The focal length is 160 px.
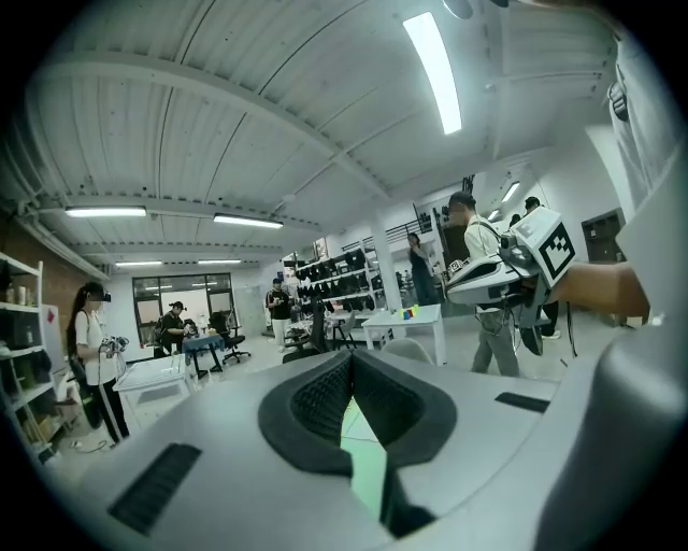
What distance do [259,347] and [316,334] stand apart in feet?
9.461

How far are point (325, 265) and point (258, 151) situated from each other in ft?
7.680

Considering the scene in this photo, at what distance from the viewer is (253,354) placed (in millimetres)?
3210

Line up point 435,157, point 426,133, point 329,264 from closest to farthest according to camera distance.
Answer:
point 426,133 < point 435,157 < point 329,264

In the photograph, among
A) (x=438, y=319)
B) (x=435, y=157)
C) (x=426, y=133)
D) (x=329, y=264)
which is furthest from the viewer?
(x=329, y=264)

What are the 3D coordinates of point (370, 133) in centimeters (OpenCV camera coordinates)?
(27.8, -156.1, 148.4)

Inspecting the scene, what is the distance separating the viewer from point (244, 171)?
1.718 meters

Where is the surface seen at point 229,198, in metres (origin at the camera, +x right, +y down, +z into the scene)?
(-1.844, -1.189, 2.134)

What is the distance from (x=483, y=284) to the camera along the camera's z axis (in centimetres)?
17.2

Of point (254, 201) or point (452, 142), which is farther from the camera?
point (254, 201)

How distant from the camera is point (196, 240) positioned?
9.801 feet

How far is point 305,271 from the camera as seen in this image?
147.03 inches

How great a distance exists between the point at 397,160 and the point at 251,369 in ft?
13.979

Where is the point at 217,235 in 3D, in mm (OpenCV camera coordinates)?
(-2939, -876, 3132)

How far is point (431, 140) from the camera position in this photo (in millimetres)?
1720

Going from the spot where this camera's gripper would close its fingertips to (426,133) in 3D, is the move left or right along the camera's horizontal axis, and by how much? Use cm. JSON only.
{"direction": "right", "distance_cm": 104.0}

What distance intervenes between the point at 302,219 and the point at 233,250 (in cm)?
222.9

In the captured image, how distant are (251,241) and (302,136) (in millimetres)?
3540

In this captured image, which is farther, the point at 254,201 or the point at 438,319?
the point at 254,201

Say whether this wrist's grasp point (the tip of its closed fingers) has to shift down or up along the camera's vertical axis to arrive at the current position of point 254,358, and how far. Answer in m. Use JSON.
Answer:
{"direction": "down", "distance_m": 1.761}

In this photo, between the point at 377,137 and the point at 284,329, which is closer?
the point at 377,137

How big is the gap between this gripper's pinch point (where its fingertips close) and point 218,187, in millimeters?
2807

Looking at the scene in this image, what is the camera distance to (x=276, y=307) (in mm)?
3356

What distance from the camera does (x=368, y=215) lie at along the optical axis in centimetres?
331.7

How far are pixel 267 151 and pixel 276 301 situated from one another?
2766 mm

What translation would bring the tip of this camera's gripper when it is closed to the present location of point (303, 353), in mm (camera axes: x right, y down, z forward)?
(-449, 795, 1477)

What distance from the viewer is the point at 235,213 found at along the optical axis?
2.421 metres
